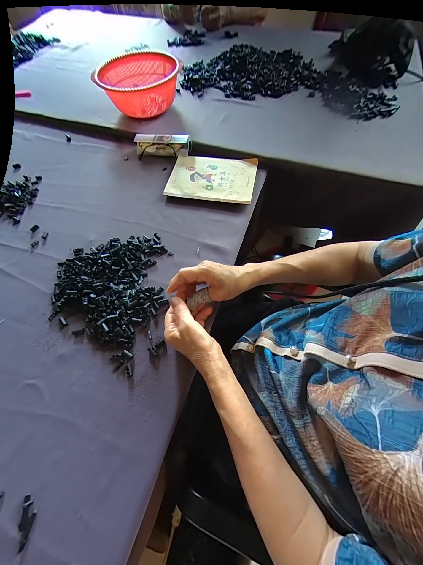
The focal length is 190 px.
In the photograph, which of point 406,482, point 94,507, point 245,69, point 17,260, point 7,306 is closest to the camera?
point 406,482

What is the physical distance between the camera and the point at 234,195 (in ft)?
1.456

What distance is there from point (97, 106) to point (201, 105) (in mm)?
347

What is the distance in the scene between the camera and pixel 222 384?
241 millimetres

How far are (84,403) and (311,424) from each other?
12.76 inches

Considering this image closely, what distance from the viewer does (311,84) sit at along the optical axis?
64.1 cm

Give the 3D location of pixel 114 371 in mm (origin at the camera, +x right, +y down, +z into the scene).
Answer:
(-158, 144, 311)

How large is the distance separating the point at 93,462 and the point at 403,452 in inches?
13.85

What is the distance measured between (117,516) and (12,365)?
28.4cm

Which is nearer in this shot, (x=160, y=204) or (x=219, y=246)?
(x=219, y=246)

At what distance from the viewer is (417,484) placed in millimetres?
118

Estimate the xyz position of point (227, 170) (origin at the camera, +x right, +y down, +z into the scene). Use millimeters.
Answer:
(41, -281, 479)

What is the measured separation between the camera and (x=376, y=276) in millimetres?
320

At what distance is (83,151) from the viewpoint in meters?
0.571

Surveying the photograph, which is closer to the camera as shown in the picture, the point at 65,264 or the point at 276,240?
the point at 65,264

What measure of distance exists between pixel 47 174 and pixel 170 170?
35.3cm

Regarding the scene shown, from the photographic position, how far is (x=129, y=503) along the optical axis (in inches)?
9.83

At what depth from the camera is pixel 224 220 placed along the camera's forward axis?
0.432 m

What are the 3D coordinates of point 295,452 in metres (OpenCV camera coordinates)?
(0.100, 0.201, 0.226)

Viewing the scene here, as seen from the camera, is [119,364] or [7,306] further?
[7,306]

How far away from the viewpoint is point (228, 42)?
2.416 ft

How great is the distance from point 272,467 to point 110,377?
0.256 metres

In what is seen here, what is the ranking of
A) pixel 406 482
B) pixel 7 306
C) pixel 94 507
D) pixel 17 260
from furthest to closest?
pixel 17 260 → pixel 7 306 → pixel 94 507 → pixel 406 482
